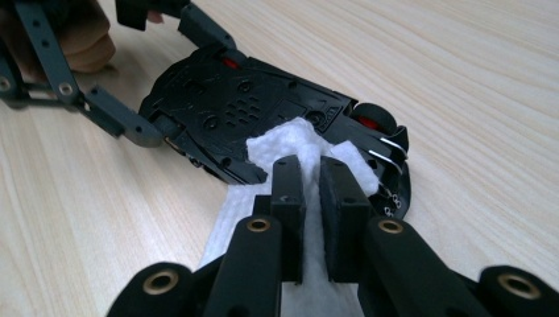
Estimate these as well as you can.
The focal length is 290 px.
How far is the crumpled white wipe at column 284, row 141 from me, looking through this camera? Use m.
0.098 metres
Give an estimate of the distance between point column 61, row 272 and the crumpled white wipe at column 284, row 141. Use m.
0.138 metres
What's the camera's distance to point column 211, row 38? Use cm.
17.8 centimetres
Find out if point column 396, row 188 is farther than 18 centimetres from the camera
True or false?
false
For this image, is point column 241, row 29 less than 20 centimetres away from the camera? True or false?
false
